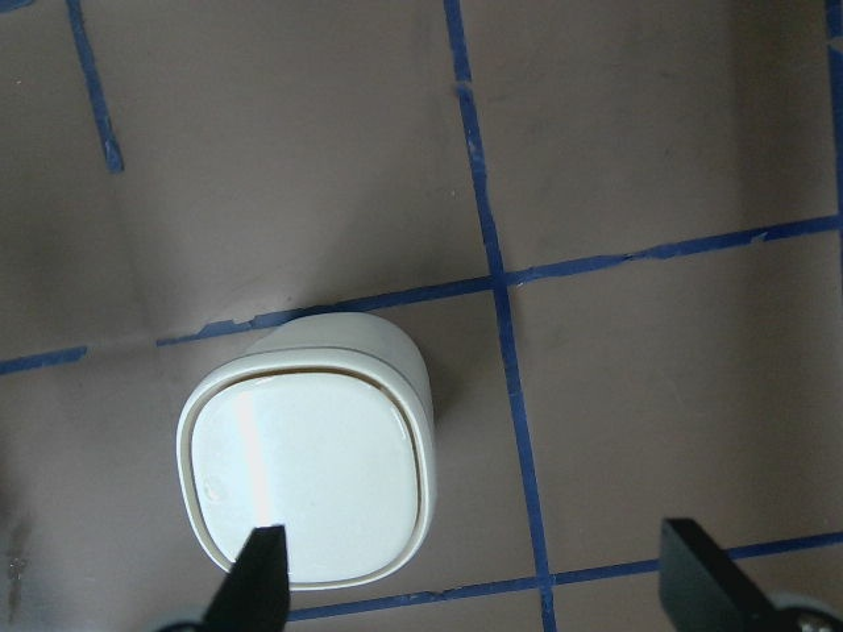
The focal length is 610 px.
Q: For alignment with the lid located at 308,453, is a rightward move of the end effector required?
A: no
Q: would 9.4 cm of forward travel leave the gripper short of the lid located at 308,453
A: yes
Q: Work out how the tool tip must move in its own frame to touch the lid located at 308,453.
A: left: 7.0 cm, down: 2.7 cm, forward: 14.3 cm
